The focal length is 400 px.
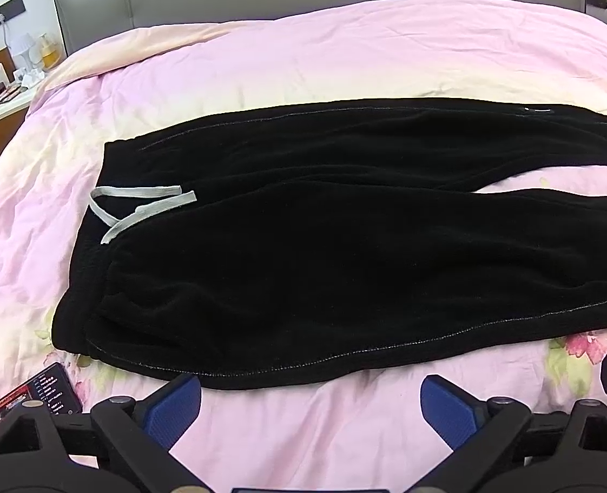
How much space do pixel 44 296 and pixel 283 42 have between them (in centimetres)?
73.4

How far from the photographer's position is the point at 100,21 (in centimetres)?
111.3

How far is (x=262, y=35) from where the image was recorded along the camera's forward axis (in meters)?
0.89

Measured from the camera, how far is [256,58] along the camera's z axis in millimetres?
819

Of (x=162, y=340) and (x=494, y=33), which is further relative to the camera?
(x=494, y=33)

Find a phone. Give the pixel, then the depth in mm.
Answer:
[56, 386], 371 mm

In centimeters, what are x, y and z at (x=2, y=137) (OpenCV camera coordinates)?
(-113.7, -44.3, 116.3)

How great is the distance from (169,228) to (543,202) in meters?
0.48

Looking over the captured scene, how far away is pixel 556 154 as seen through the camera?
21.29 inches

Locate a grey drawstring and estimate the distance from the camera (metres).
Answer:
(134, 206), 0.523 metres

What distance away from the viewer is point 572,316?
13.82 inches

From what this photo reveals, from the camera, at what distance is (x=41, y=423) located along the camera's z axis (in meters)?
0.07

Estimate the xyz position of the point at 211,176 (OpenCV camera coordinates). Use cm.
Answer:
(-13.4, -10.4, 56.8)

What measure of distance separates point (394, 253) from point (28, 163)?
2.347 ft

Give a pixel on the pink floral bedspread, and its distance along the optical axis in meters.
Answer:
[362,47], 0.793 meters

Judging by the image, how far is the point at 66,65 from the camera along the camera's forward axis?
0.87m

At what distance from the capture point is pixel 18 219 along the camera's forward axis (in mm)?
562

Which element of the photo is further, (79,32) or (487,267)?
(79,32)

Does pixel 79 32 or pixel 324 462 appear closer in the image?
pixel 324 462

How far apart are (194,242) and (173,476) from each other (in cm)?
42.2
